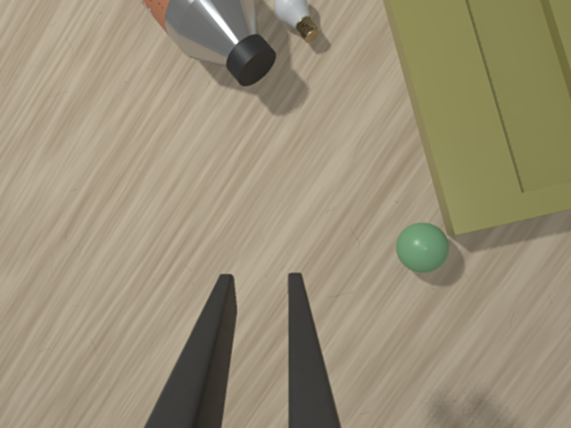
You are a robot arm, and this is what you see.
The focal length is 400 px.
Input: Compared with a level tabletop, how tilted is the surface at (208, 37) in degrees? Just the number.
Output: 45
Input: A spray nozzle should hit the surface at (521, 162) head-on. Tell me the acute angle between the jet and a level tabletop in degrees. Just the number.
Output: 90
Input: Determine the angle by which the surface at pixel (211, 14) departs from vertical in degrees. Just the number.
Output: 58
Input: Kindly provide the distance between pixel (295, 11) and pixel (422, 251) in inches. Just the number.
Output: 6.8
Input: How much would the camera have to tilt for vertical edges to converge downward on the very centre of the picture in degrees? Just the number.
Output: 11
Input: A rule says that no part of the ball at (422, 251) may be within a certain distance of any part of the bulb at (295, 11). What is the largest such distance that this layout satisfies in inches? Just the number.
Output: 5.4
